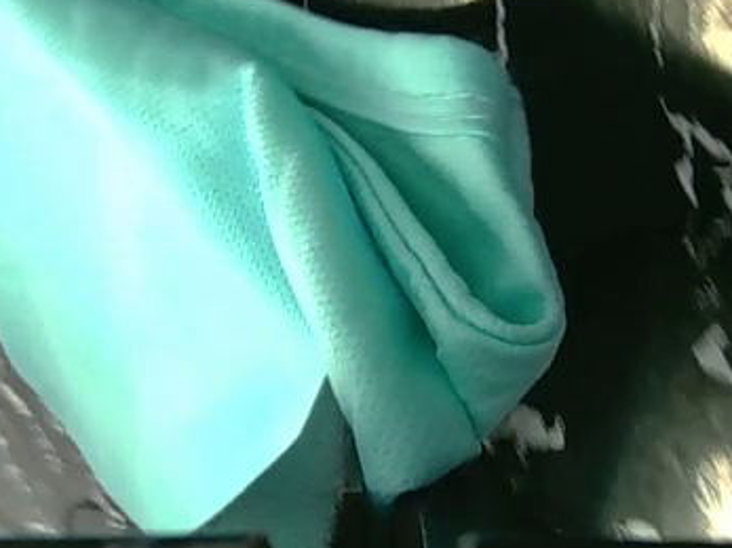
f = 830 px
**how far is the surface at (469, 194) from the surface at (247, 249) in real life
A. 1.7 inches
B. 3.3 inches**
A. 1.7 inches

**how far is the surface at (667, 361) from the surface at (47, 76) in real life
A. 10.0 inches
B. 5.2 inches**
B. 5.2 inches

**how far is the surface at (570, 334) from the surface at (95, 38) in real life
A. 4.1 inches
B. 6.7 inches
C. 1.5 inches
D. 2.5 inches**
A. 4.1 inches

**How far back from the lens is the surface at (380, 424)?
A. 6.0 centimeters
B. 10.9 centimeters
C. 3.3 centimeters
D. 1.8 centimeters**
B. 10.9 centimeters

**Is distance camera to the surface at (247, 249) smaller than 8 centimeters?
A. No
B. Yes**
A. No

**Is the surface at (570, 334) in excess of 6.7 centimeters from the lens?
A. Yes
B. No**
A. Yes

